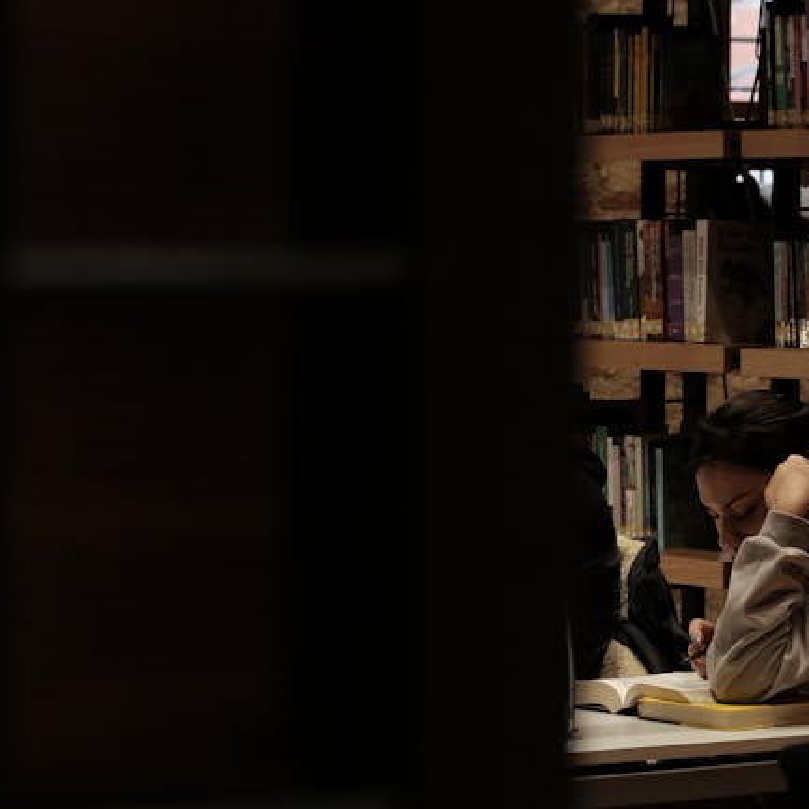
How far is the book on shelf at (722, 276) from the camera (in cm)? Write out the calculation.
Endpoints: (727, 220), (727, 346)
Actual size ≈ 27.7 cm
Size in pixels = 346 − 220 = 126 px
Focal length ≈ 2910 px
Depth = focal length × actual size ÷ size in pixels = 2910 × 27.7 ÷ 126 = 639.7 cm
